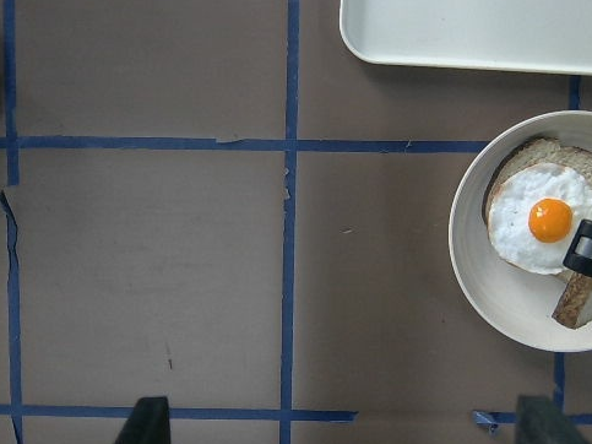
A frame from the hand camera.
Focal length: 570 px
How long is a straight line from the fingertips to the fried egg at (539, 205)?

approx. 0.357 m

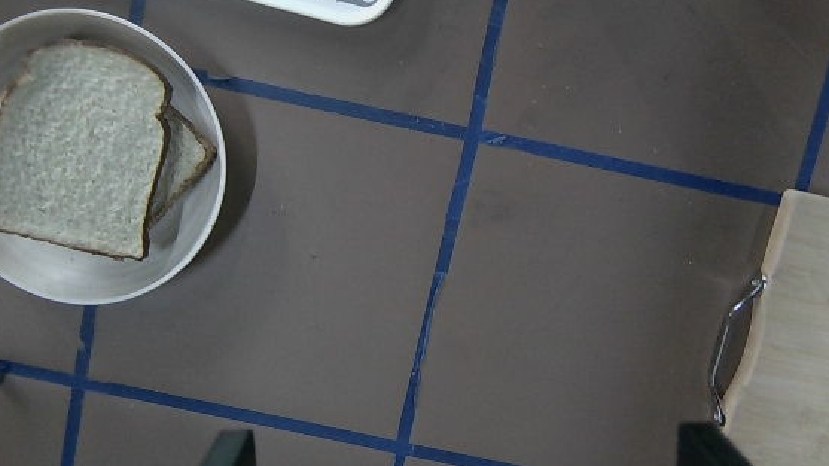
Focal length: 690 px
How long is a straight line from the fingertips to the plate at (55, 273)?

approx. 0.425 m

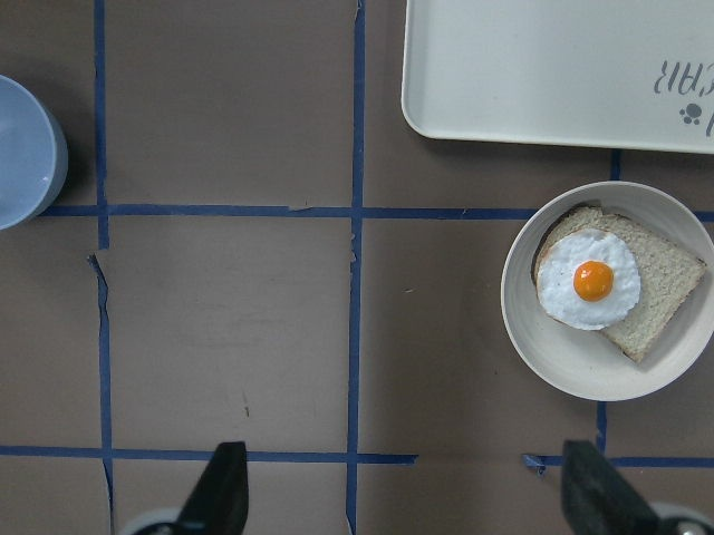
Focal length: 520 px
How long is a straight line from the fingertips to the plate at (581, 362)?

approx. 0.385 m

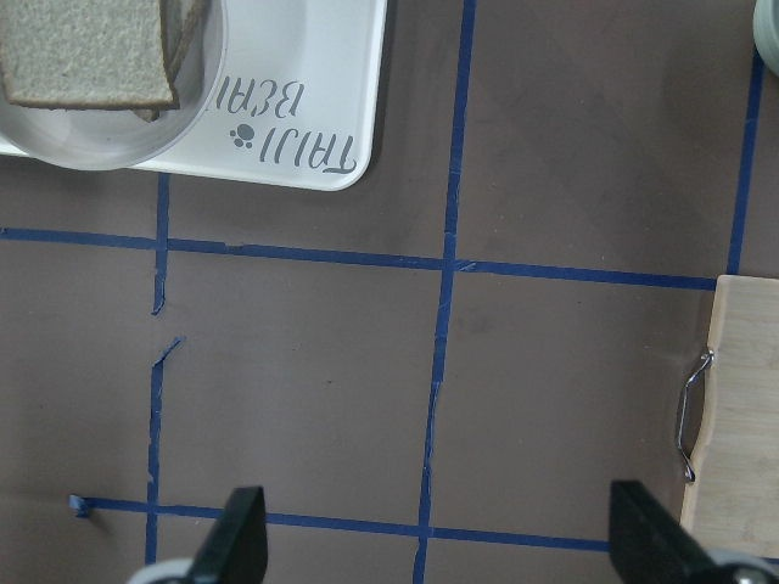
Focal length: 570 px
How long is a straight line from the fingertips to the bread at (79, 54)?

approx. 0.361 m

